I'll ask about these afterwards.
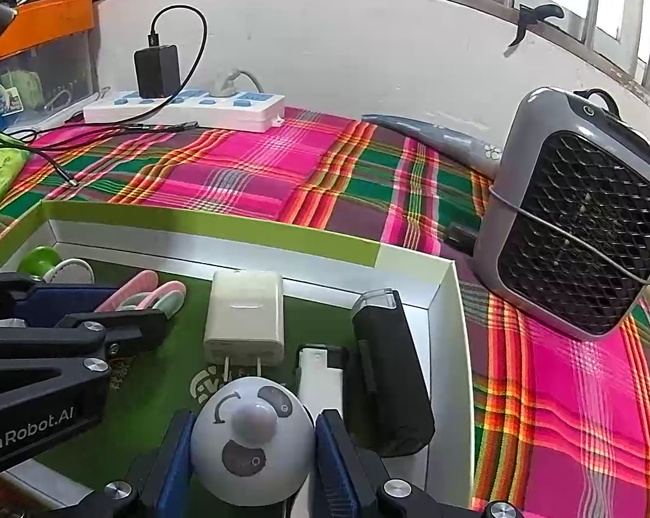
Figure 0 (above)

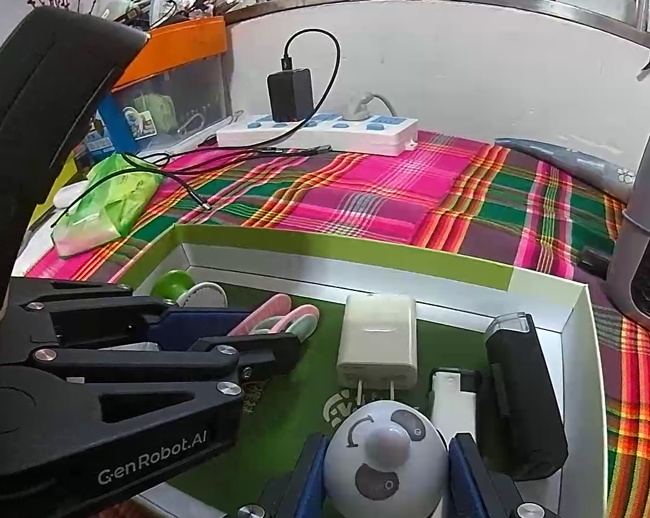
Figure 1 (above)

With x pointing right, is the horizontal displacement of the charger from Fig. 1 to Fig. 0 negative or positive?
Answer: Negative.
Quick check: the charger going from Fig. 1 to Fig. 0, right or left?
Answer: Left.
